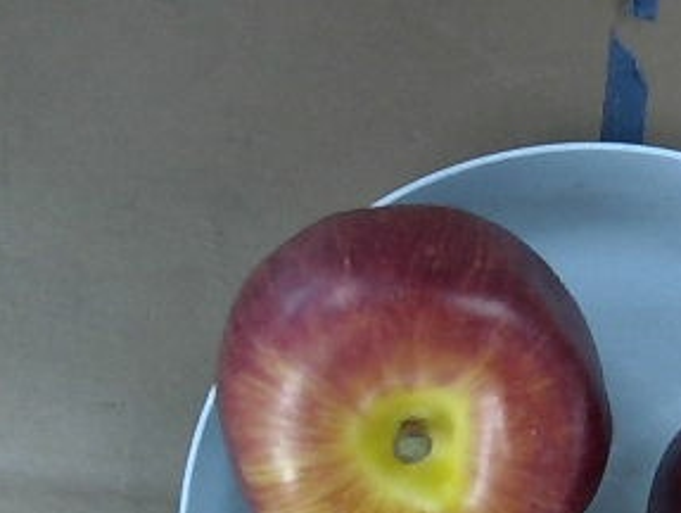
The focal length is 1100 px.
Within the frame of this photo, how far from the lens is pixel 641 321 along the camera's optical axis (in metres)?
0.250

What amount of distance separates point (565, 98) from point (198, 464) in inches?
4.64

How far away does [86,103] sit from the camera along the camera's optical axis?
0.269 meters

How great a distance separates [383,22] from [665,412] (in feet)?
0.365

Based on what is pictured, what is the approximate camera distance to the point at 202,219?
0.875 feet

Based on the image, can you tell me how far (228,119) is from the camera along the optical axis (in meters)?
0.265

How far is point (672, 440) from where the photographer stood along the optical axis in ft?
0.740

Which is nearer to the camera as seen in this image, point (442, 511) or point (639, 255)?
point (442, 511)

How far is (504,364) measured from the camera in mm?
189

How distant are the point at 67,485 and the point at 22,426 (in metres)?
0.018

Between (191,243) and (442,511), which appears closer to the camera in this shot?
(442,511)

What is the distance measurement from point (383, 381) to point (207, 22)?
11.1 cm

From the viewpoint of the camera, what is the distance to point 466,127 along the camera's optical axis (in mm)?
258

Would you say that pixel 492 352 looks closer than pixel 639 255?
Yes

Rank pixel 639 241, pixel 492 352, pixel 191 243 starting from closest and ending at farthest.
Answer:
pixel 492 352 → pixel 639 241 → pixel 191 243

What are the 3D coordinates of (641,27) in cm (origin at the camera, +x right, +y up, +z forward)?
(6.9, 5.2, 25.3)

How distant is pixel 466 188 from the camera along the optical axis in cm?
23.8

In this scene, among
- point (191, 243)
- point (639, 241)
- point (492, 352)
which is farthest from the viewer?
point (191, 243)

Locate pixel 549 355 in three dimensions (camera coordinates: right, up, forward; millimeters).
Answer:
(36, -17, 190)

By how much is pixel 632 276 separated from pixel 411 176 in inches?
2.21

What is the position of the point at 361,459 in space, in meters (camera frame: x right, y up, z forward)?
(0.004, -0.035, 0.191)

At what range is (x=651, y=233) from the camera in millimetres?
244
